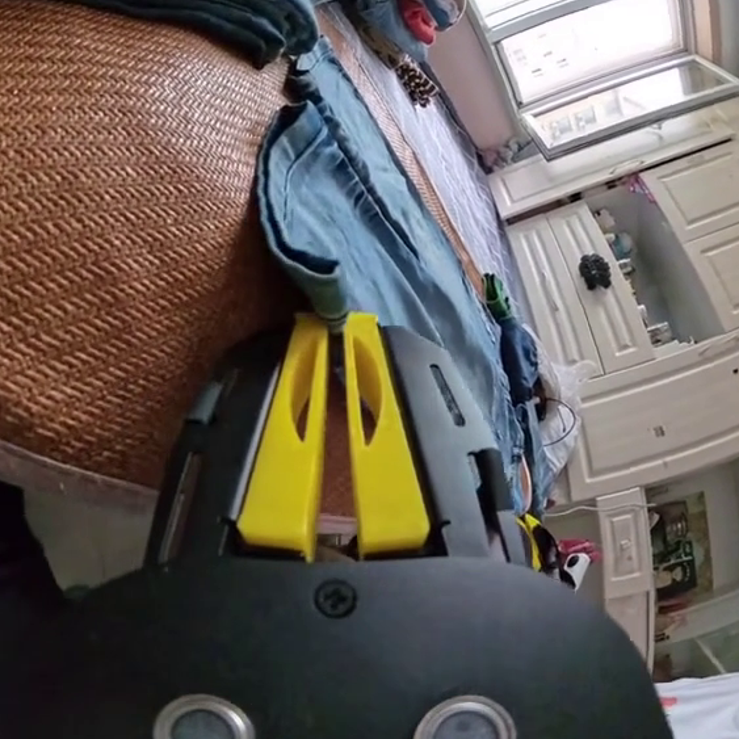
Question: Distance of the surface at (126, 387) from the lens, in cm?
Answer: 12.2cm

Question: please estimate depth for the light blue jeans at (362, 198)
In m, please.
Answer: 0.318m

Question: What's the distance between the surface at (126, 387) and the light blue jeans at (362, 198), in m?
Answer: 0.272m

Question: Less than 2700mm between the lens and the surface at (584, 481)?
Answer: yes

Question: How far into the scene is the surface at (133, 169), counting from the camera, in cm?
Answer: 11.8cm

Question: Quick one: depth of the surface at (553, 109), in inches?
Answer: 83.9in

